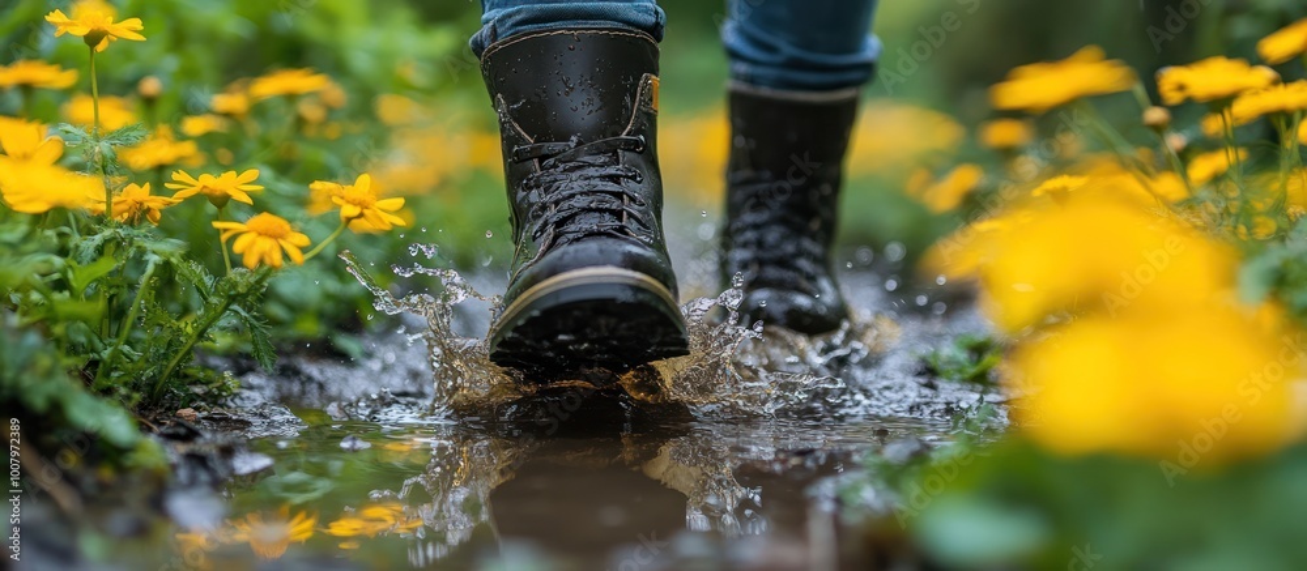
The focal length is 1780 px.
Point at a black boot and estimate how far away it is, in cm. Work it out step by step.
Location: (583, 203)
Opposite edges: (570, 30), (594, 365)
Span in pixels = sqrt((594 - 570)**2 + (365 - 30)**2) = 336 px
Physical span ~ 21.3 cm
Depth = focal length * physical span / span in pixels = 1780 * 21.3 / 336 = 112.8 cm
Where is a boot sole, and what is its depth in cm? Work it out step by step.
Location: (590, 324)
Opposite edges: (490, 335), (678, 314)
Span in pixels = sqrt((678 - 490)**2 + (335 - 314)**2) = 189 px
Physical span ~ 11.1 cm
Depth = focal length * physical span / span in pixels = 1780 * 11.1 / 189 = 104.5 cm
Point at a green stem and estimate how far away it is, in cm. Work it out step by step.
Location: (97, 139)
Opposite edges: (90, 47), (110, 222)
Span in pixels = sqrt((110 - 90)**2 + (222 - 47)**2) = 176 px
Physical span ~ 10.1 cm
Depth = focal length * physical span / span in pixels = 1780 * 10.1 / 176 = 102.1 cm
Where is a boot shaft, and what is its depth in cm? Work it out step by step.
Location: (575, 103)
Opposite edges: (492, 96), (656, 109)
Span in pixels = sqrt((656 - 492)**2 + (109 - 96)**2) = 165 px
Physical span ~ 10.7 cm
Depth = focal length * physical span / span in pixels = 1780 * 10.7 / 165 = 115.4 cm
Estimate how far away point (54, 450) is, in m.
0.873
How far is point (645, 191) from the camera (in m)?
1.153
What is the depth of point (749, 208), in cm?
142.4
